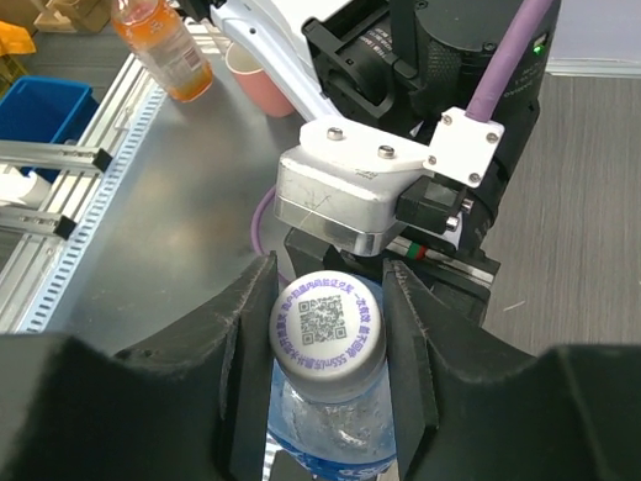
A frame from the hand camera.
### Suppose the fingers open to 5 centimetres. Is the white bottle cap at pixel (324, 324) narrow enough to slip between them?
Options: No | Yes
Yes

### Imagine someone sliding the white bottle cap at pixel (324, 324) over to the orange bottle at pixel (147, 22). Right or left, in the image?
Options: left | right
left

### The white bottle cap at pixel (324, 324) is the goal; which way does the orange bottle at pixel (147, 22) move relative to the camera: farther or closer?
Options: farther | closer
closer

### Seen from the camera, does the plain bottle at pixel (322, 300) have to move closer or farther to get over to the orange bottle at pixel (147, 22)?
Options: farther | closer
farther

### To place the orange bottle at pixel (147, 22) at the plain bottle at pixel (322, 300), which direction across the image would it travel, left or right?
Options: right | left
right

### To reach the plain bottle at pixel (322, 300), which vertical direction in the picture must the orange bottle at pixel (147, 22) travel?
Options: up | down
down

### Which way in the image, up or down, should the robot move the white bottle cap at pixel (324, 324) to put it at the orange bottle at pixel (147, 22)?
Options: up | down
up

